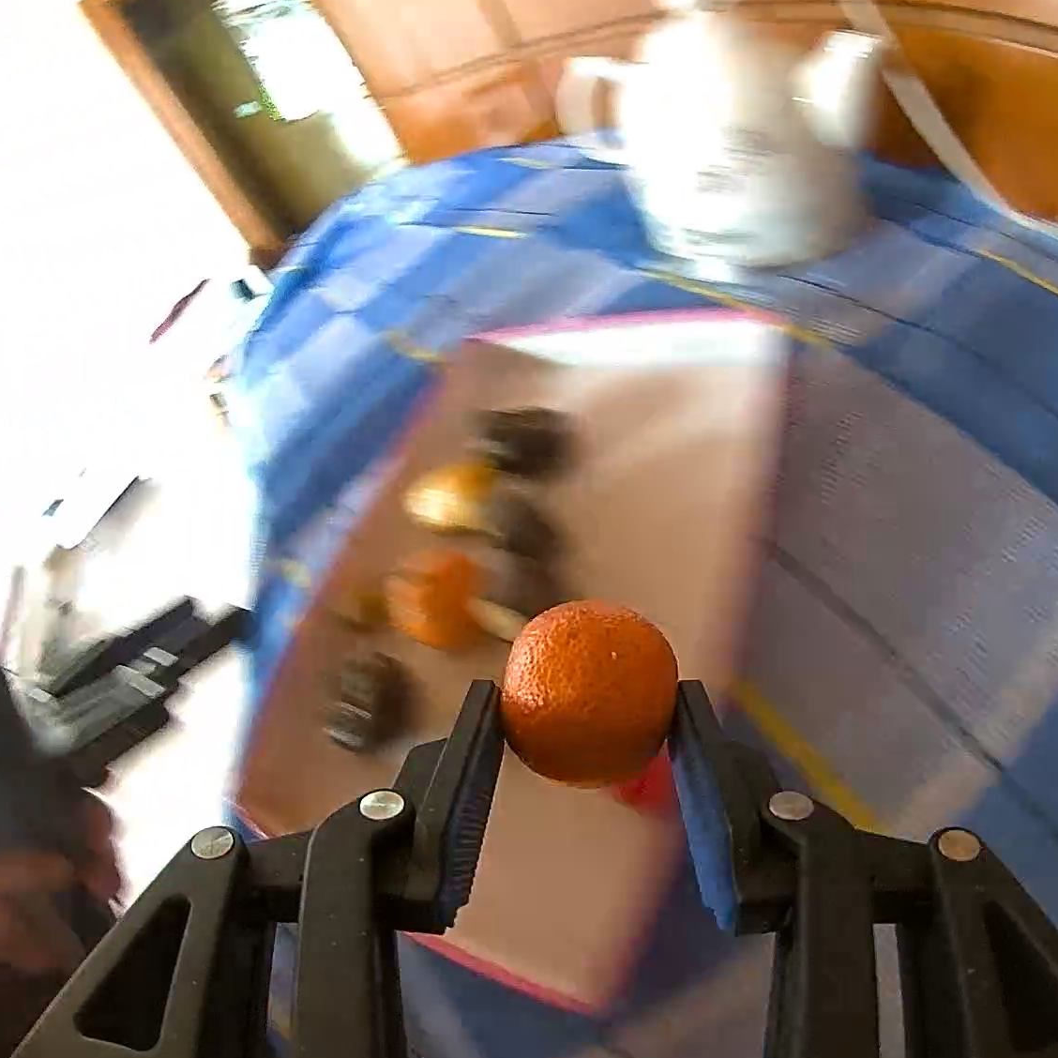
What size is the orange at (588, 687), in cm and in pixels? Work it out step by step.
True span ≈ 3.7 cm
Endpoints: (575, 783), (601, 602)
Apparent span = √((601 - 575)² + (783 - 602)²) = 183 px
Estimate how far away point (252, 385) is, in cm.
56.2
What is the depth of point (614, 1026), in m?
0.139
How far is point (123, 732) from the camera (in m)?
0.142
